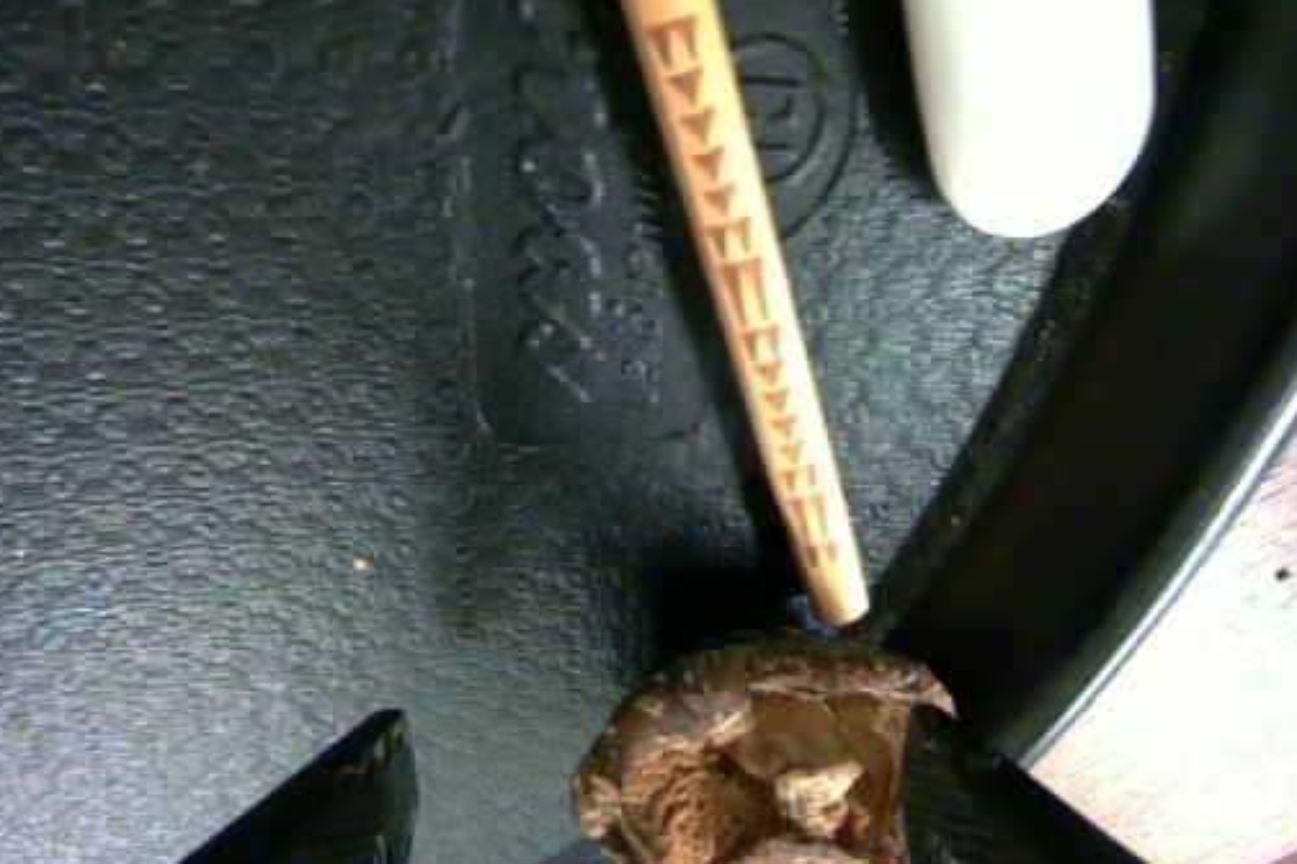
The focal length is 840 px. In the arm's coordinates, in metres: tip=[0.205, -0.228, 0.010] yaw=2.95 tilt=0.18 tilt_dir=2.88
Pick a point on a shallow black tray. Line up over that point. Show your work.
Shallow black tray: pixel (297, 455)
Going straight down, the gripper lands at: (652, 732)
Error right in the picture ≈ -0.037 m
Error up in the picture ≈ 0.032 m
Picture right, in the arm's axes = (cos(yaw), sin(yaw)) = (cos(2.95), sin(2.95)) = (-0.982, 0.190)
Picture up, in the arm's axes = (-sin(yaw), cos(yaw)) = (-0.190, -0.982)
Move = error right × picture right + error up × picture up = -0.037 × (-0.982, 0.190) + 0.032 × (-0.190, -0.982) = (0.030, -0.038) m
Goal = tip + move = (0.205, -0.228) + (0.030, -0.038) = (0.235, -0.266) m
Length of the move = √(0.030² + (-0.038)²) = 0.048 m
Lined up already (within 0.02 m)? 0.048 ≥ 0.02, so no
